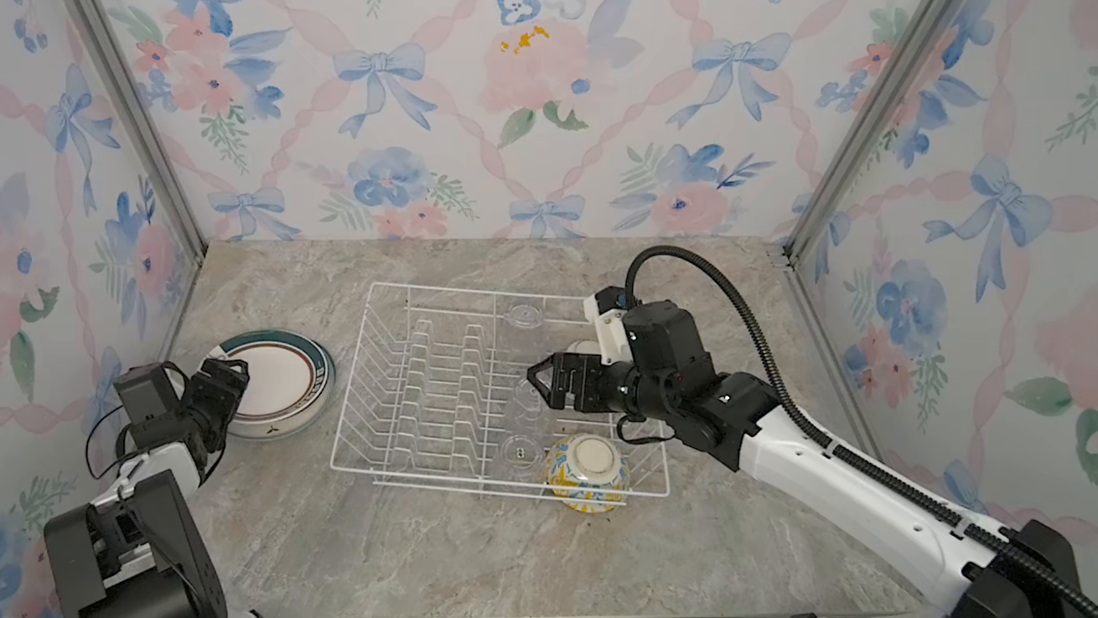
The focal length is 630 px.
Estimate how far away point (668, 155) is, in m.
1.10
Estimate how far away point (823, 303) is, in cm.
118.3
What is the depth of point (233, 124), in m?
1.05
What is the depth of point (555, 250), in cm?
122.5
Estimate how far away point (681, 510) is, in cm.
90.2
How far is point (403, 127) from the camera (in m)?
1.05
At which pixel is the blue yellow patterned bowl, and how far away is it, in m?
(588, 472), 0.859 m
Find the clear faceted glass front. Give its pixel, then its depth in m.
(520, 454), 0.837 m
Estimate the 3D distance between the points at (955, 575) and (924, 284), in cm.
64.1
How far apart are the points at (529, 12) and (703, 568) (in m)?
0.82
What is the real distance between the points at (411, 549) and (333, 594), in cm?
11.7
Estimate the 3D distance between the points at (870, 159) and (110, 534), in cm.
118.3
